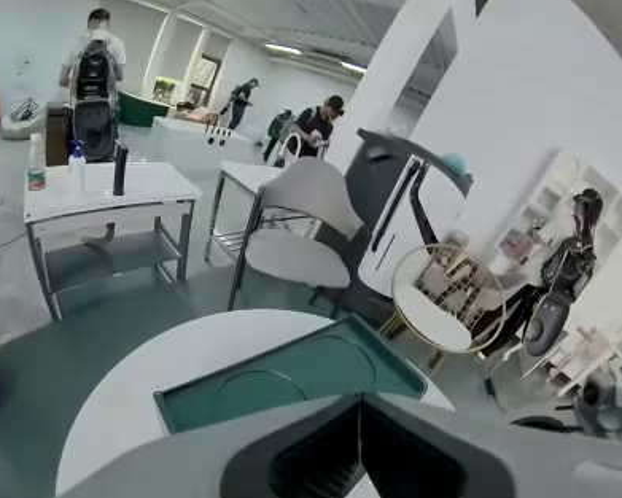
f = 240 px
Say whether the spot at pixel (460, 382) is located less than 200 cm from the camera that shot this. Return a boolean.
True
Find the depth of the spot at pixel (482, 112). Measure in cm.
191.8 cm
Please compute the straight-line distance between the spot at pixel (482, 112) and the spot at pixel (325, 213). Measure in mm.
2195 mm
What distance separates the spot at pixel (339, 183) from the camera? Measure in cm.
117.9 cm
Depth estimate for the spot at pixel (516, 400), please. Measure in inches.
46.1 in
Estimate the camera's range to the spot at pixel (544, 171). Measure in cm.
162.2 cm
